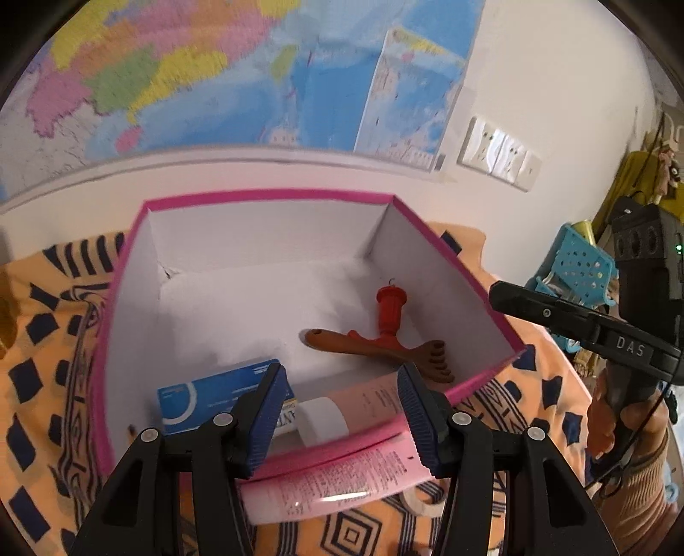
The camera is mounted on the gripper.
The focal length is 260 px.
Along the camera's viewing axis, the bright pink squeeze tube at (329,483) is 150 mm out.
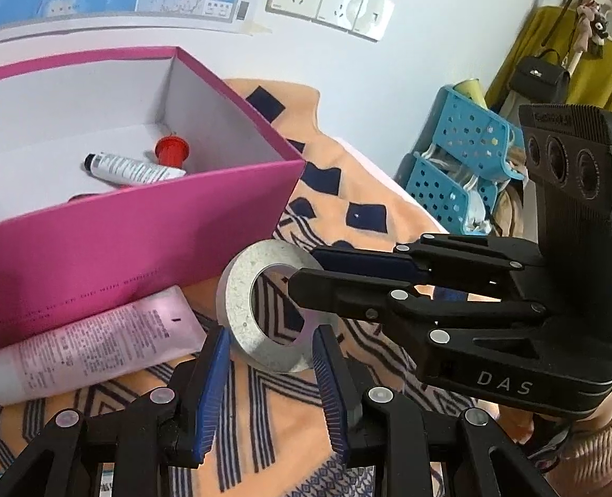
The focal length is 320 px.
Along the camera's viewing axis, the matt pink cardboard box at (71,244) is 130 mm out.
